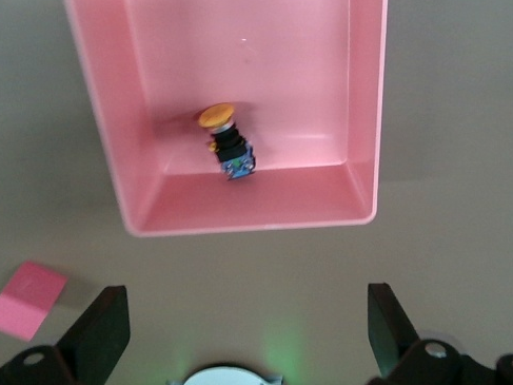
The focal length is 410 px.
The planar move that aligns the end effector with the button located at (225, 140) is 3.9 cm left and 2.9 cm up.
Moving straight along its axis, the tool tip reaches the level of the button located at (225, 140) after 27.7 cm.
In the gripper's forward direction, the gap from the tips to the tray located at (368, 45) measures 20.9 cm.
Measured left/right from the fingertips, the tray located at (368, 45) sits 9.4 cm right.
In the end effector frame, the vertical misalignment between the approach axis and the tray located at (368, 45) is 12.1 cm up.
